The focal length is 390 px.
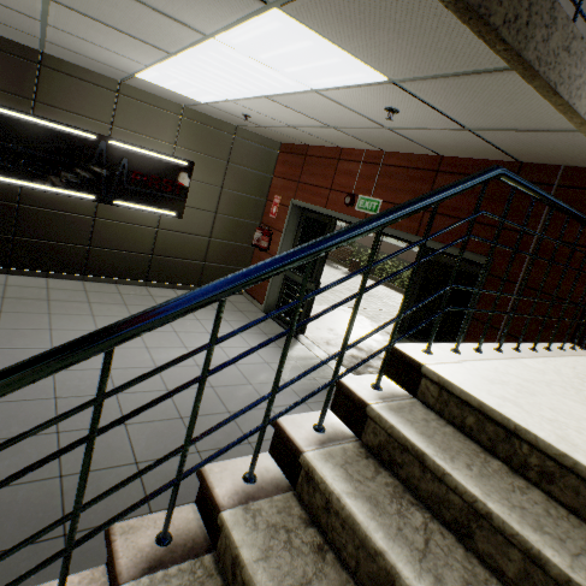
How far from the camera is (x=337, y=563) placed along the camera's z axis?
1.31 metres

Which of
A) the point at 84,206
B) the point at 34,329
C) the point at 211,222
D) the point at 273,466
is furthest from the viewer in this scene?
the point at 211,222

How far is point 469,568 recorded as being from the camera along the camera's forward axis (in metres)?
1.19

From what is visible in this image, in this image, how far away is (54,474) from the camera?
9.62ft

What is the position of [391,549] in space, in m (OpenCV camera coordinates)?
(0.30, 0.76, 1.19)

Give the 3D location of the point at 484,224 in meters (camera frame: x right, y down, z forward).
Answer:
(2.09, -0.76, 4.03)

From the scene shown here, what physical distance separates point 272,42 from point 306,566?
2.88 m

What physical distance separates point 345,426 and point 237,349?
160 inches

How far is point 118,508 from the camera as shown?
2.79 m

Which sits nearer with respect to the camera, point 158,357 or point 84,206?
point 158,357

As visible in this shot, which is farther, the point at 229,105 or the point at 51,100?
the point at 51,100

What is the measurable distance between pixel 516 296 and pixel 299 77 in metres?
2.42

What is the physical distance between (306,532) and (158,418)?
2752mm

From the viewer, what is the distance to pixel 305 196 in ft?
22.4

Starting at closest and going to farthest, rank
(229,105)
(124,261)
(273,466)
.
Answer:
1. (273,466)
2. (229,105)
3. (124,261)

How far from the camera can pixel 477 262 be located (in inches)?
170

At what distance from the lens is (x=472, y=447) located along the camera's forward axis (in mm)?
1525

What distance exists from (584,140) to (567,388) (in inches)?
72.8

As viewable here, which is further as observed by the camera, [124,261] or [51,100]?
[124,261]

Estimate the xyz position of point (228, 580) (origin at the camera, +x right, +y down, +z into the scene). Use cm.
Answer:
(-21, 95, 136)

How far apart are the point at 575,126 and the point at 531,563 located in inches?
92.3

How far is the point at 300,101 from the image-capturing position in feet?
12.8

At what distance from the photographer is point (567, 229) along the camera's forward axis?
3367mm
